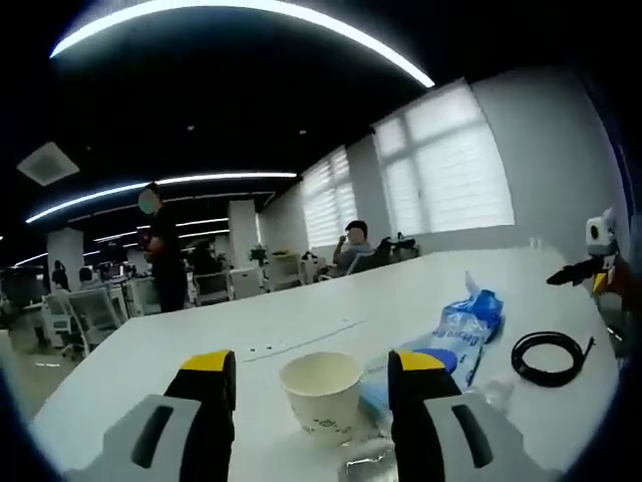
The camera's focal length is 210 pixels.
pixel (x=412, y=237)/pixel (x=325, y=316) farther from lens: pixel (x=412, y=237)
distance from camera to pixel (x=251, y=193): 17 feet
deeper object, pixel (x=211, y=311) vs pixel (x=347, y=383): pixel (x=211, y=311)
